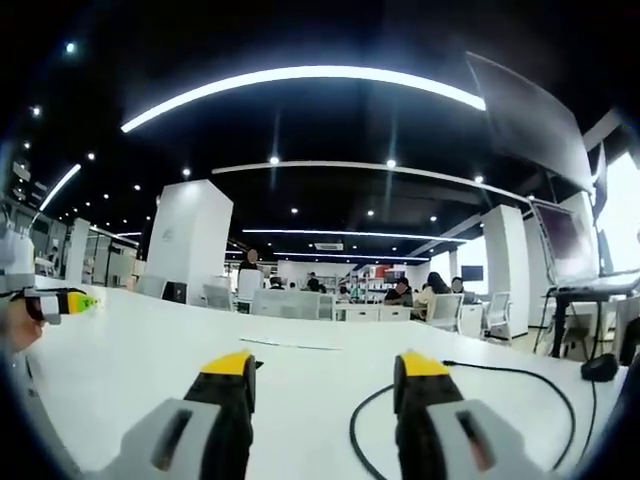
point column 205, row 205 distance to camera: 2.94 m
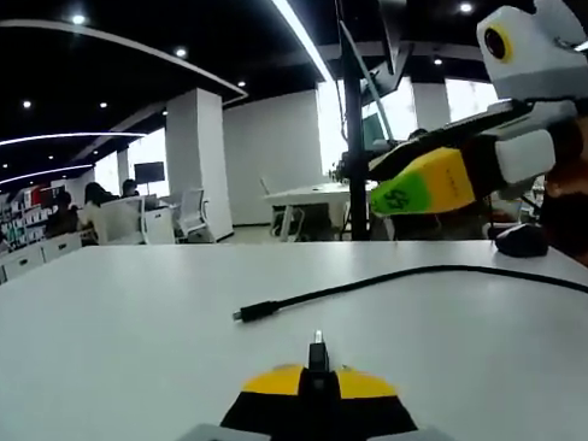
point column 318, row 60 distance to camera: 2.93 m
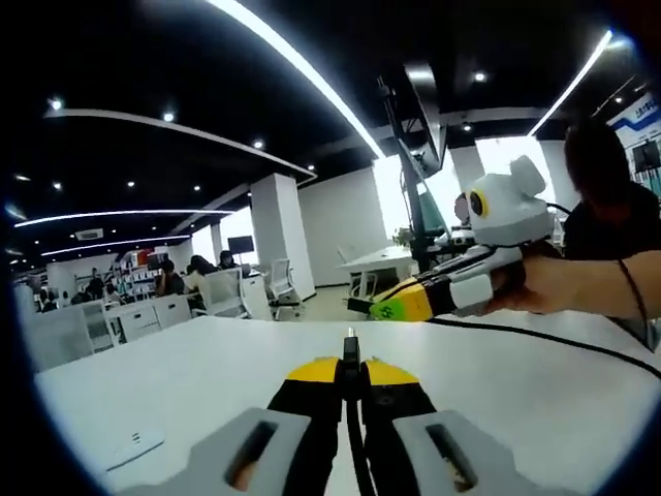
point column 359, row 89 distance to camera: 2.26 m
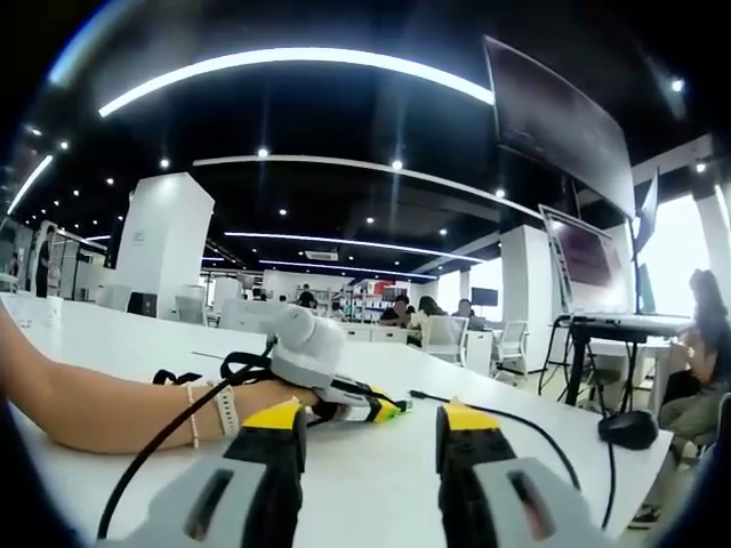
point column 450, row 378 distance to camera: 0.52 m
